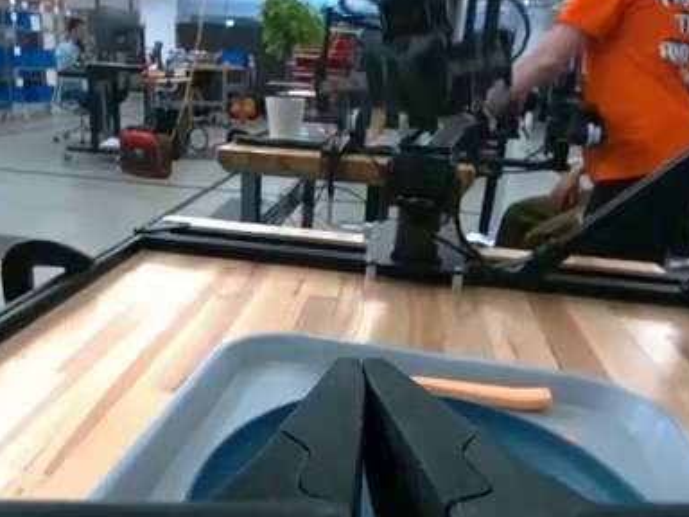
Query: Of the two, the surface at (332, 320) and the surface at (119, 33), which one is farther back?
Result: The surface at (119, 33)
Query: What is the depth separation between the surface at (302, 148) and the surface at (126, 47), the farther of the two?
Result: 342 cm
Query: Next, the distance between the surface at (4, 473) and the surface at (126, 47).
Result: 561 cm
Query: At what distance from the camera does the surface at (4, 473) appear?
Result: 35 cm
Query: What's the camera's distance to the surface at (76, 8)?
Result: 528 cm
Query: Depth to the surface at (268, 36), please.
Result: 196 cm
